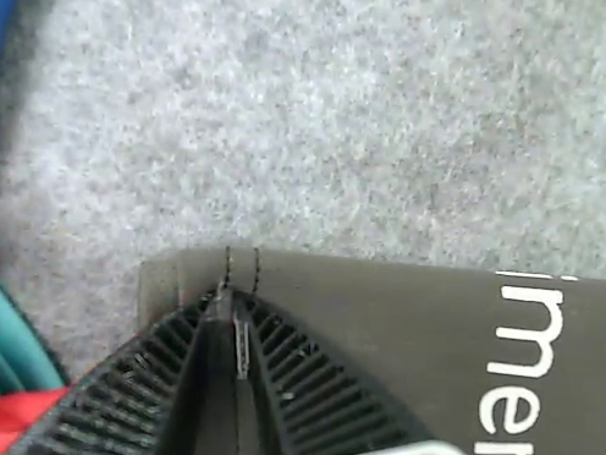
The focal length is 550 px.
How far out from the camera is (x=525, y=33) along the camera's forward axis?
12.8cm

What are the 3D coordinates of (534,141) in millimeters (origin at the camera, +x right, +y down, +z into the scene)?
(52, -20, 130)

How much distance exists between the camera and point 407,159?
0.414 feet

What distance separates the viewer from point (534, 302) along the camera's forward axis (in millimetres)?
125

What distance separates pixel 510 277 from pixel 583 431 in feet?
0.124

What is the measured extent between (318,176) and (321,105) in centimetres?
1.6

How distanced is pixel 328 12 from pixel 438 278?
62 mm

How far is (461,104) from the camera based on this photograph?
127 millimetres

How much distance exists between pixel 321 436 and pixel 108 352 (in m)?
0.059

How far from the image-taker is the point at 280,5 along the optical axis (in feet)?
0.392

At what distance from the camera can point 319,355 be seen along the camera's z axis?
97 mm

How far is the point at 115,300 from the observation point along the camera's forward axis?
11.9 cm

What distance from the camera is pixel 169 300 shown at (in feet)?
0.390

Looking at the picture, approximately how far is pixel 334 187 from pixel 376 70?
0.027 metres

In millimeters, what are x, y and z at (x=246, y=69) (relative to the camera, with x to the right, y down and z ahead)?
(-12, -34, 119)

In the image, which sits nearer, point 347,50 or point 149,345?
point 149,345

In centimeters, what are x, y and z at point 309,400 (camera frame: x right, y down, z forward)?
(0.1, 2.7, 8.9)

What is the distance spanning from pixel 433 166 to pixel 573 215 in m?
0.035

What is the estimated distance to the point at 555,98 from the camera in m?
0.130

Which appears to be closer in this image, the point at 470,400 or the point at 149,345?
the point at 149,345

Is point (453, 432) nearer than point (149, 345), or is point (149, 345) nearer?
point (149, 345)
